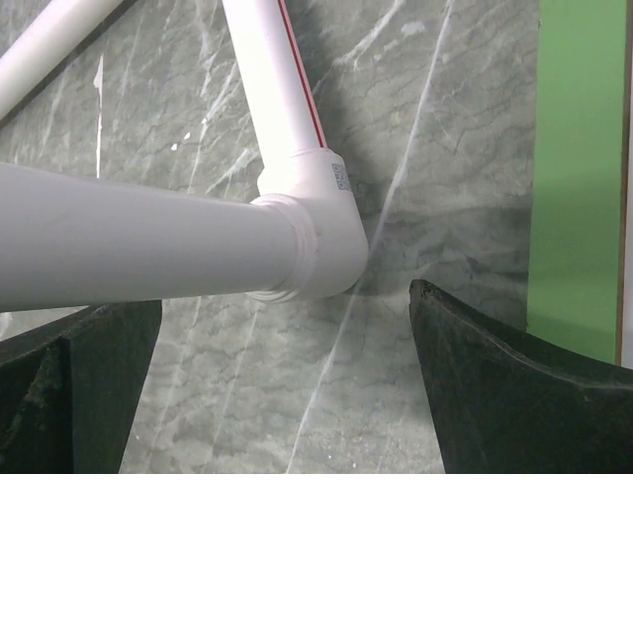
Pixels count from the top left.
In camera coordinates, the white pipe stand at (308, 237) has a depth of 13.4 centimeters.
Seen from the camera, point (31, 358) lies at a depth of 7.9 centimeters.
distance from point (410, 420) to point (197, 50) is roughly 20.0 centimeters
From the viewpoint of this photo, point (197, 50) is 22.0 centimeters away.
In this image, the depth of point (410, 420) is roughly 15.4 centimeters.
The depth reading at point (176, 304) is 21.8 centimeters.
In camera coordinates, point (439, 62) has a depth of 15.6 centimeters.
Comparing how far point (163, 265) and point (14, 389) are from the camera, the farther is point (163, 265).
